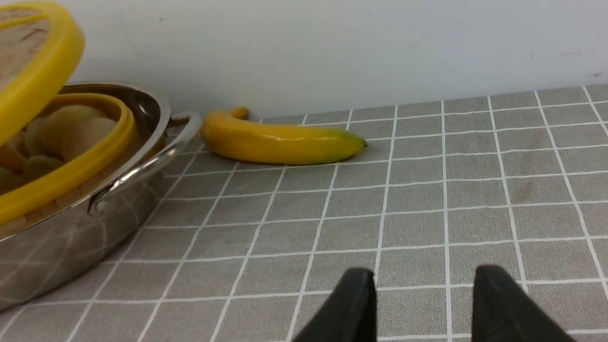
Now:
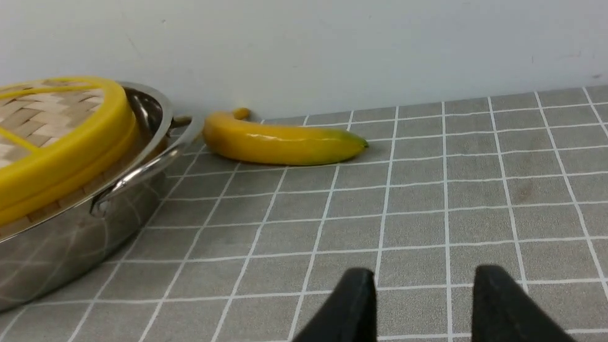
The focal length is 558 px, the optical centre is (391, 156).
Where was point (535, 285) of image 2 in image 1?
[535, 285]
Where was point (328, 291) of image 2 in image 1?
[327, 291]
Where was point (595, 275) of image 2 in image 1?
[595, 275]
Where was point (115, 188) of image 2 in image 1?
[112, 188]
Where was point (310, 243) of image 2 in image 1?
[309, 243]
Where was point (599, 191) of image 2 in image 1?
[599, 190]
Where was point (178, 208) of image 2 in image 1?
[176, 208]
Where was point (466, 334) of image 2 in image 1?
[466, 334]
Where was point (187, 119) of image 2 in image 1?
[185, 118]
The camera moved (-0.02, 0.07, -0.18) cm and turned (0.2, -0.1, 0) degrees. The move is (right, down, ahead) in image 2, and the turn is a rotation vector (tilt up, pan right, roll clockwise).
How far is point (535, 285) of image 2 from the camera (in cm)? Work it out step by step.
In image 1: (535, 285)
Lens distortion: small
Corrected for the turn = (535, 285) rotated by (-0.2, 0.1, 0) degrees = (536, 287)
Parallax in y = 287 − 285 = 2 px, too small to triangulate
Depth by eye ≈ 31.7 cm
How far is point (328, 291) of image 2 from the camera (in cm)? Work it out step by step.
In image 1: (327, 291)
Lens distortion: small
Corrected for the turn = (327, 291) rotated by (-0.2, 0.1, 0) degrees = (328, 293)
Parallax in y = 293 − 291 = 2 px, too small to triangulate
Depth by eye ≈ 33.8 cm
